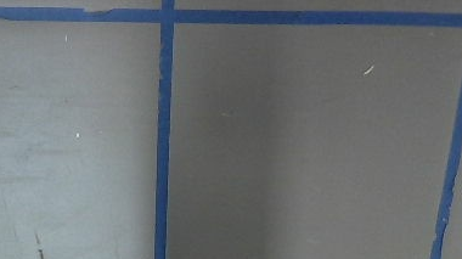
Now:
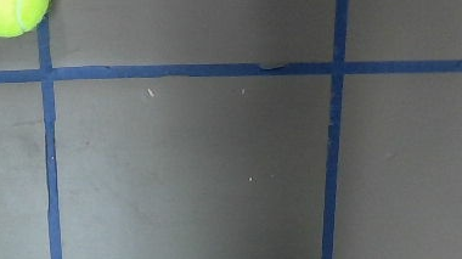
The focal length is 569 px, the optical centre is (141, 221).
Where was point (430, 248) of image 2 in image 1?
[271, 214]
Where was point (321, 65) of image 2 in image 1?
[150, 11]
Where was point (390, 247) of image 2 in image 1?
[229, 212]
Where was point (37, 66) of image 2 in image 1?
out of view
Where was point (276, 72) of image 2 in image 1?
[101, 19]
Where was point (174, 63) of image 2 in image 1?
out of view
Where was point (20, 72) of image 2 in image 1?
out of view
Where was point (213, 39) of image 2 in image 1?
out of view
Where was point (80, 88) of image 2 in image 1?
out of view
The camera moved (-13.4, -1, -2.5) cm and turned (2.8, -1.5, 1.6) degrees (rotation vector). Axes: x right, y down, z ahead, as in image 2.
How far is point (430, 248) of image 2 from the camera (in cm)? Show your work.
In image 1: (271, 214)
Lens distortion: small
With the camera's turn undone = (271, 214) rotated by (-2.8, 1.5, -1.6) degrees = (287, 238)
Parallax in x = 287 - 430 = -143 px
Pixels from centre = 287 - 141 = 146 px
Depth = (focal length * move right - pixels from centre * move ahead) / parallax = (569 * (-13.4) - 146 * (-2.5)) / (-143) = (-7624.6 - (-365)) / (-143) = -7259.6 / (-143) = 50.8 cm
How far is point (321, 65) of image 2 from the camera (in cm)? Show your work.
In image 1: (150, 11)
Lens distortion: small
With the camera's turn undone = (150, 11) rotated by (-2.8, 1.5, -1.6) degrees = (159, 42)
Parallax in x = 159 - 321 = -162 px
Pixels from centre = 159 - 141 = 18 px
Depth = (focal length * move right - pixels from centre * move ahead) / parallax = (569 * (-13.4) - 18 * (-2.5)) / (-162) = (-7624.6 - (-45)) / (-162) = -7579.6 / (-162) = 46.8 cm
